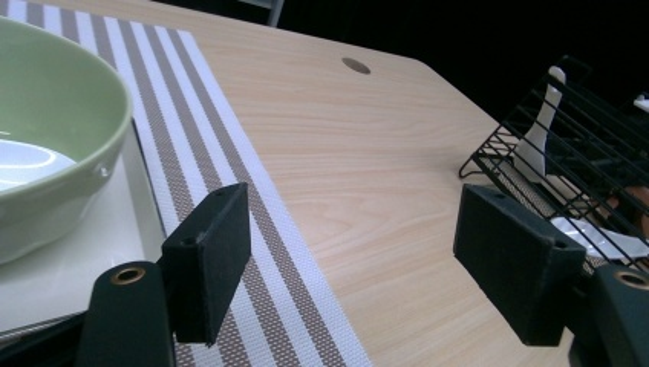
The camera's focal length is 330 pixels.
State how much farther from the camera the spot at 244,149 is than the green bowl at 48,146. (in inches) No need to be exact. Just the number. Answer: 4
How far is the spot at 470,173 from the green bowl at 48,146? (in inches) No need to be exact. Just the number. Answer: 14
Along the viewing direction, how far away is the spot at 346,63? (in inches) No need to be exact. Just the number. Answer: 20
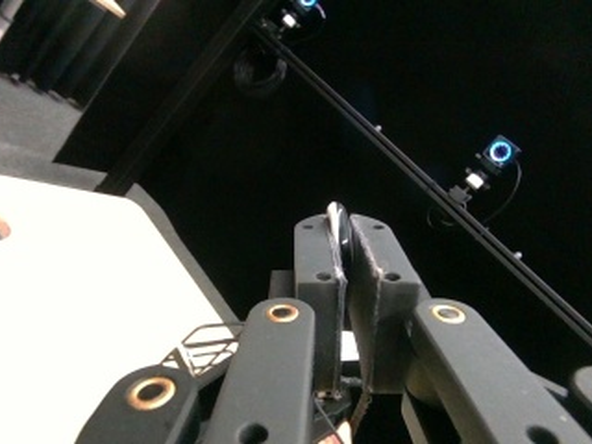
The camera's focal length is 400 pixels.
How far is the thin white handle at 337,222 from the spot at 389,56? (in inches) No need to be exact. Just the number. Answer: 54
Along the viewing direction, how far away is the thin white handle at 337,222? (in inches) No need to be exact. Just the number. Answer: 4
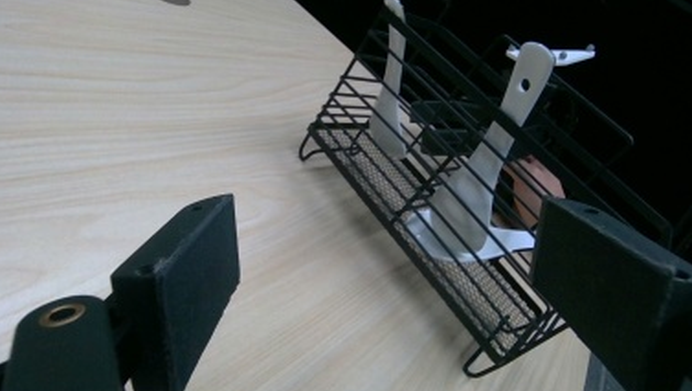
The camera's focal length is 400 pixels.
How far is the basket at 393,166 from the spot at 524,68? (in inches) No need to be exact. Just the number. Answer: 6
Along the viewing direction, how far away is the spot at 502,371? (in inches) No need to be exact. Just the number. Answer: 10
